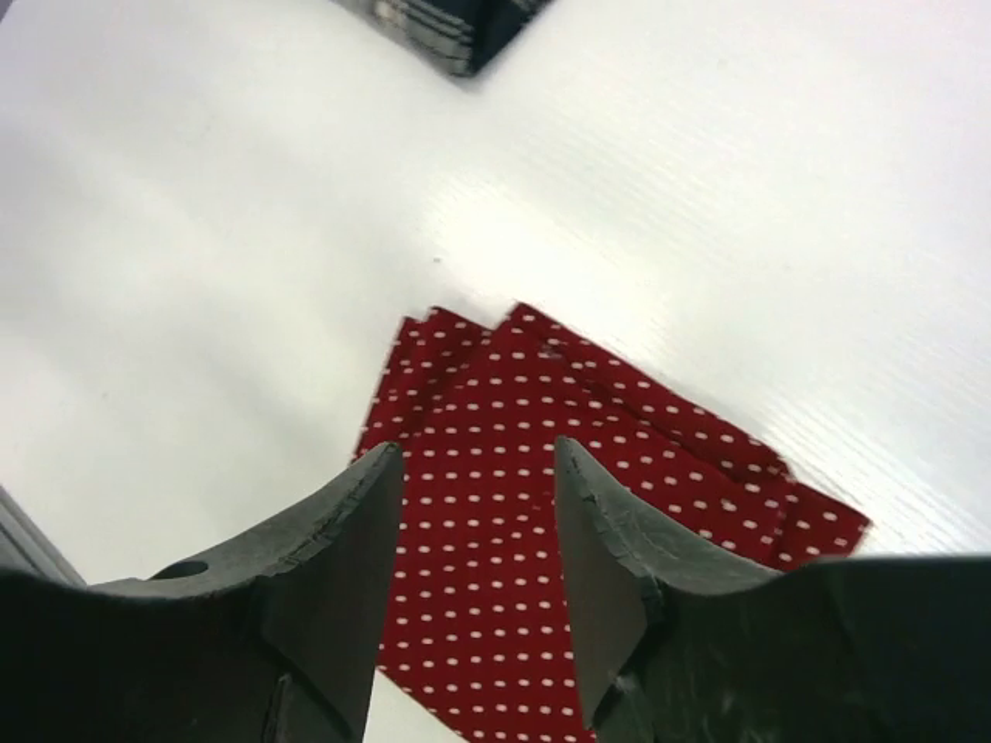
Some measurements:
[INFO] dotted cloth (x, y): (682, 465)
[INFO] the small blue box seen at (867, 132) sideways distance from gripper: Not in view.
